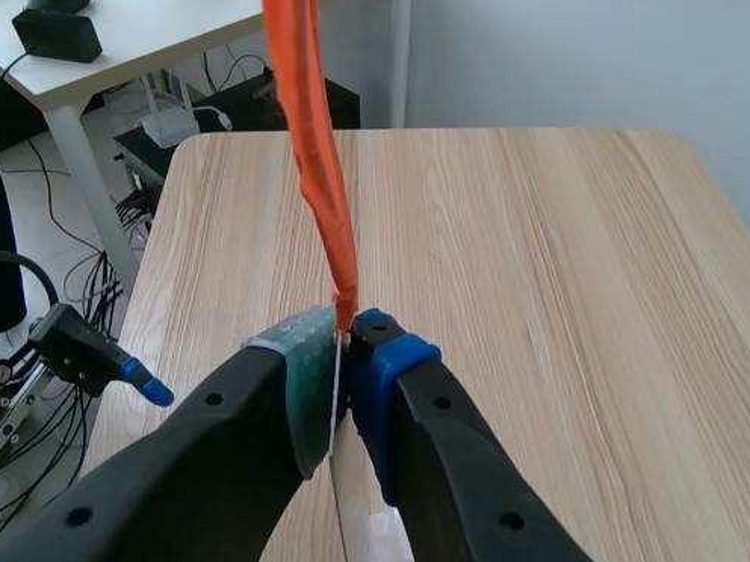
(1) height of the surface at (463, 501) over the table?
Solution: About 330 millimeters.
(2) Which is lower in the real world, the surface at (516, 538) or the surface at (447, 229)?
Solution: The surface at (447, 229).
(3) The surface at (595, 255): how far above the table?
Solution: About 0 millimeters.
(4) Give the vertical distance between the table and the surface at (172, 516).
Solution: About 326 millimeters.
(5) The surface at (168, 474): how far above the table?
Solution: About 329 millimeters.
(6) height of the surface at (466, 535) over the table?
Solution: About 332 millimeters.
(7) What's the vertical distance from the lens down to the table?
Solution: About 396 millimeters.
